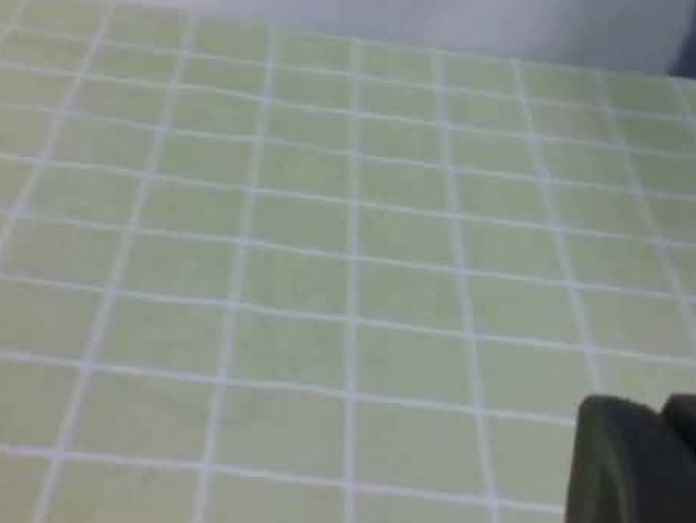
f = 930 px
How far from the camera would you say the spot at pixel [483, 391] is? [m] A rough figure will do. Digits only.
0.36
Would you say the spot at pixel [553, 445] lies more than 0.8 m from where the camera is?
Nope.
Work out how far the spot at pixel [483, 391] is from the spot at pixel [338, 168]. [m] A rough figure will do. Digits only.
0.15
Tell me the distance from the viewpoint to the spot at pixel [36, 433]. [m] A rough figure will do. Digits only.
0.31
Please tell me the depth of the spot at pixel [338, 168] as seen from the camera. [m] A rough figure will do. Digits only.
0.47
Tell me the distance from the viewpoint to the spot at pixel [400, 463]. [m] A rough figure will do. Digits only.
0.33
